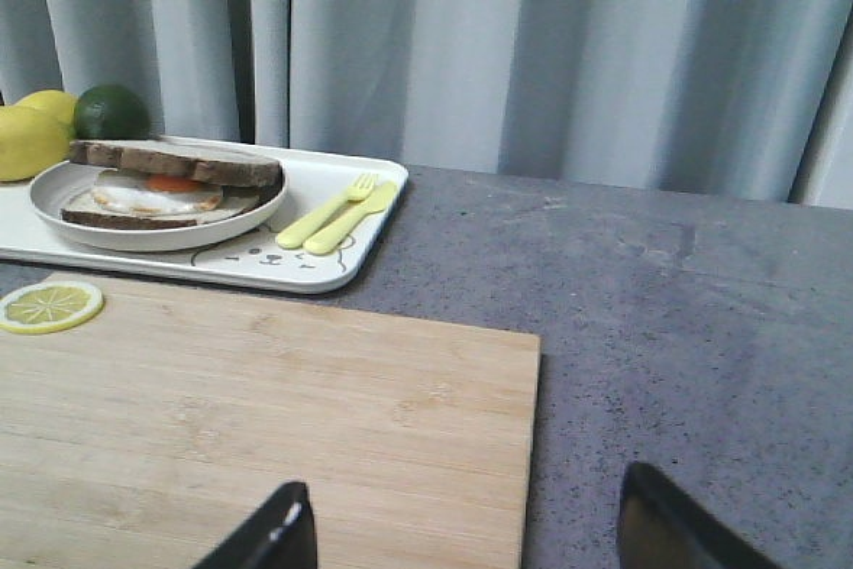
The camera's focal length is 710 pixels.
what's the side-to-side gap from the fingers to the cutting board near (155, 419)
Tell me briefly.

Just about 157 mm left.

how far forward along the tool axis is the lemon near (47, 307) relative to the finger tips
Tell me briefly.

Still 310 mm.

Quick check: fingertips to the cutting board near (155, 419), along the approach axis, how far? Tell me briefly.

Approx. 222 mm.

Compared with the jaws, is the lemon near (47, 307) on the left or the right? Tell me briefly.

Confirmed: left.

